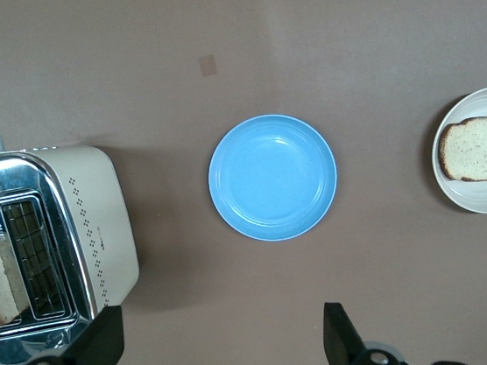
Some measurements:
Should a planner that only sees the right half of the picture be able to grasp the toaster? No
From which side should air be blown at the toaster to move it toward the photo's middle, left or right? Left
